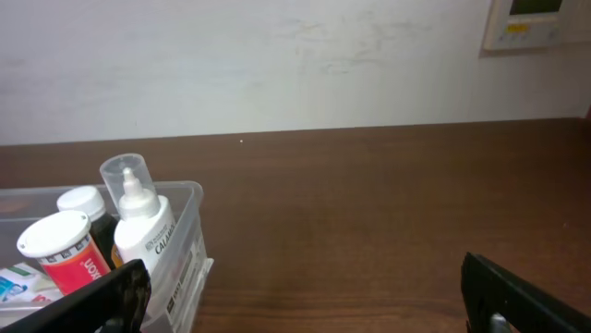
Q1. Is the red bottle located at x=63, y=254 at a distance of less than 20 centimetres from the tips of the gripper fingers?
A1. yes

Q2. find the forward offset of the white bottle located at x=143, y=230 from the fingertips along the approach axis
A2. 0.113 metres more.

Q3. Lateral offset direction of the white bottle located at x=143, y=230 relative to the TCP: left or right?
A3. Left.

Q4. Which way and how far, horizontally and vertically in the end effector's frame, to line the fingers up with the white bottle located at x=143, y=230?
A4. Move the gripper 0.114 metres to the left and 0.068 metres down.

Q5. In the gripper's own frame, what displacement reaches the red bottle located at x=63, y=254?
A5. Using the gripper's own axes, the move from the fingertips to the red bottle located at x=63, y=254 is 0.130 metres to the left, 0.045 metres down and 0.059 metres forward.

